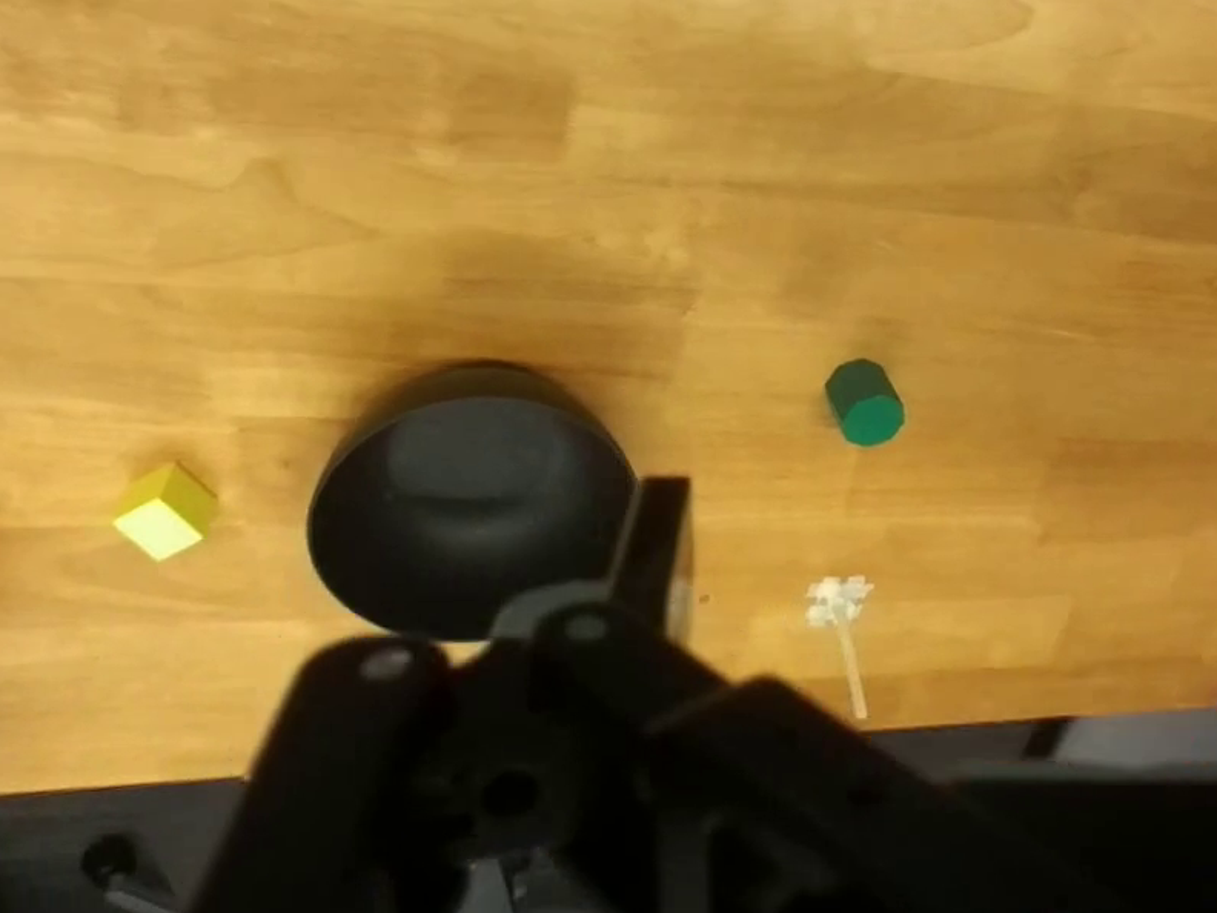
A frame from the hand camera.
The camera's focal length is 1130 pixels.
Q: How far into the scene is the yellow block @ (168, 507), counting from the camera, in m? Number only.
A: 0.58
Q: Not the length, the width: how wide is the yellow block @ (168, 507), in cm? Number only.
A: 5
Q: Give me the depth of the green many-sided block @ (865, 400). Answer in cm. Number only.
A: 65
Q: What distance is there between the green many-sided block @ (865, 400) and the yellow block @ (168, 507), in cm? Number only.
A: 38
